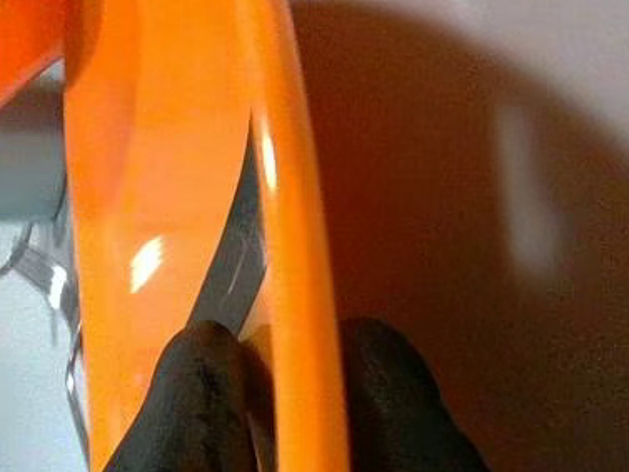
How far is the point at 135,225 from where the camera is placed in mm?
162

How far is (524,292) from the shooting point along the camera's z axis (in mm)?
97

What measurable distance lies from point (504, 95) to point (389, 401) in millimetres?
52

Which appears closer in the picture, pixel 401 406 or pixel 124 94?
pixel 401 406

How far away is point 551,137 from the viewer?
9.6 cm

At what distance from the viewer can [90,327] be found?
0.198 meters

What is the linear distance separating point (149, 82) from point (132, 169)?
24 millimetres

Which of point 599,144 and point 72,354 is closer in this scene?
point 599,144

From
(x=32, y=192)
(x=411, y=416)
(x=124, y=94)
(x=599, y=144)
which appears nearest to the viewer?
(x=411, y=416)

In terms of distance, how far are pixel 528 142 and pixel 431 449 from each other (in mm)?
50

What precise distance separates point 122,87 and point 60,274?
0.743ft

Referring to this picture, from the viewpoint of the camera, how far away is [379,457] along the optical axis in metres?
0.065

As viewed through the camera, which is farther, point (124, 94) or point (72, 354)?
point (72, 354)

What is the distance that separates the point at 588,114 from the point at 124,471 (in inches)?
2.78

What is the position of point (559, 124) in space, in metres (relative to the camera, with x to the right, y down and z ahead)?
(0.032, -0.014, 0.095)

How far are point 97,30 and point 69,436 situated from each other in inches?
10.48

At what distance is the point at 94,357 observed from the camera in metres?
0.196

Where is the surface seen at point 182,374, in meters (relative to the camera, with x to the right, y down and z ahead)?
(-0.015, 0.016, 0.076)

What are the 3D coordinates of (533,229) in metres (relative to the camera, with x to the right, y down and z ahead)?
(0.029, -0.001, 0.097)

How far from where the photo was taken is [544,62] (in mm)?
96

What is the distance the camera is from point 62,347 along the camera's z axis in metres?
0.366

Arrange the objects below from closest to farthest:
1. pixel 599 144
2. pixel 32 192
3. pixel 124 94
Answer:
pixel 599 144, pixel 124 94, pixel 32 192

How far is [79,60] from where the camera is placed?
0.639ft
